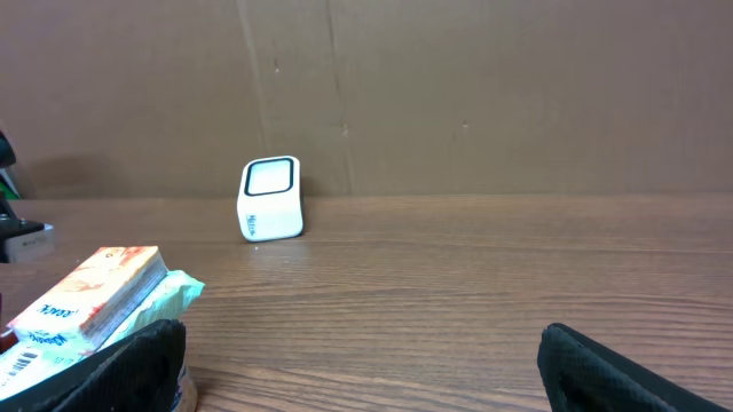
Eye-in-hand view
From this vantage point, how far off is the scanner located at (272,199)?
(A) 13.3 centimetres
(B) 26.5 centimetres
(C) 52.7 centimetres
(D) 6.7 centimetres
C
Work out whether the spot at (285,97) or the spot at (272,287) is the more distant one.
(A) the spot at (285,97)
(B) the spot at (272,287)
A
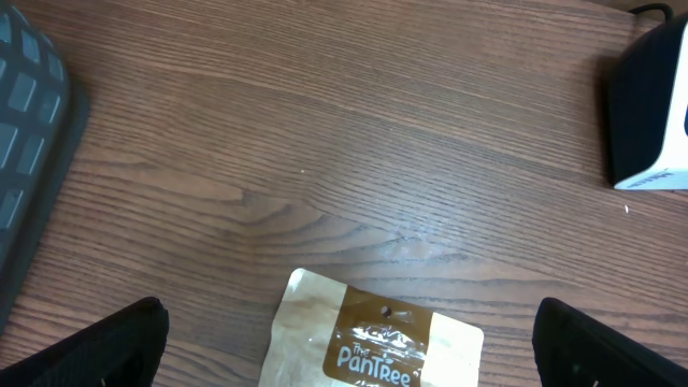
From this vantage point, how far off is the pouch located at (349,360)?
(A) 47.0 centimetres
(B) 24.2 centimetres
B
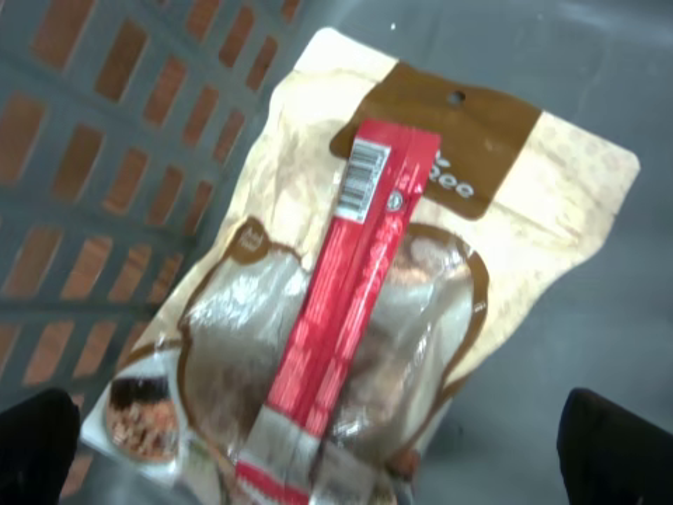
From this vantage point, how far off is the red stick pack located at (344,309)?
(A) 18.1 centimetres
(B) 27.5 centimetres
A
